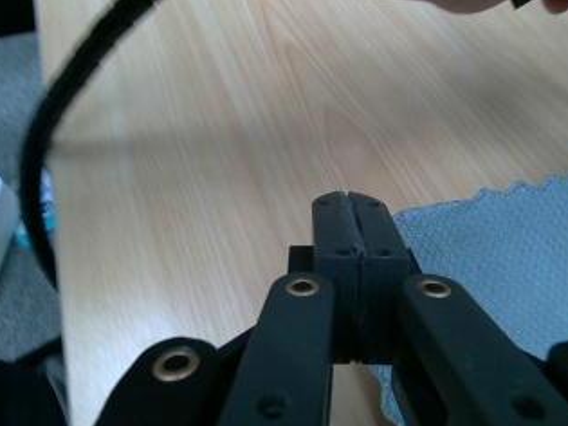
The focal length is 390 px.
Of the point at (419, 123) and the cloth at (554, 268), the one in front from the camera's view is the cloth at (554, 268).
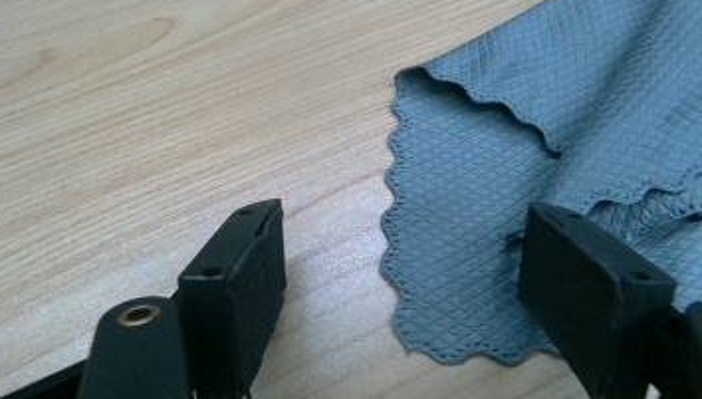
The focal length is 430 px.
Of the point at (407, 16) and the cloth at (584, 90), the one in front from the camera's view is the cloth at (584, 90).
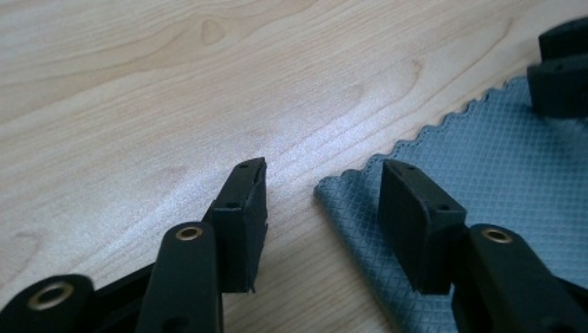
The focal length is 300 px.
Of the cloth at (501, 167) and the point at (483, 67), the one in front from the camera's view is the cloth at (501, 167).
